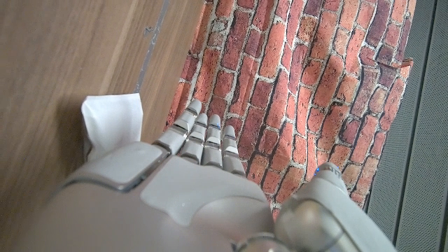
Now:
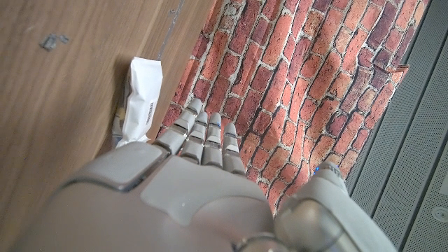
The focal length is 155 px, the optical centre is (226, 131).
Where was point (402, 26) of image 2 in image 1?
[398, 20]
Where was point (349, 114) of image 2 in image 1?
[362, 118]
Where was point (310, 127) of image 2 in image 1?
[321, 138]
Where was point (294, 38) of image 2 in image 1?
[290, 45]
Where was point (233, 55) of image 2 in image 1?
[227, 72]
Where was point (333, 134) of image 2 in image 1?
[348, 142]
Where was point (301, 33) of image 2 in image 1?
[296, 40]
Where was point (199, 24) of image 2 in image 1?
[186, 43]
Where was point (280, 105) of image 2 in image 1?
[286, 119]
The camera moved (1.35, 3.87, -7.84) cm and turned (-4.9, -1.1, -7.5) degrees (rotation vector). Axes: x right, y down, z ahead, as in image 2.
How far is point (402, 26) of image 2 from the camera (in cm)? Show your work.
Match in image 1: (398, 20)
Lens distortion: small, but non-square pixels can throw off triangulation
Depth by eye ≈ 65.8 cm
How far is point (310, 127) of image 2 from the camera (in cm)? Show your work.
Match in image 1: (321, 138)
Lens distortion: small
Without the rotation = (321, 138) rotated by (4.9, 1.1, 7.5) degrees = (324, 137)
Disparity in x = 324 - 310 = 14 px
Pixels from centre = 324 - 226 = 98 px
Depth = (focal length × move right - pixels from centre × move ahead) / disparity = (155 × 1.35 - 98 × (-7.84)) / 14 = (209.25 - (-768.32)) / 14 = 977.57 / 14 = 69.8 cm
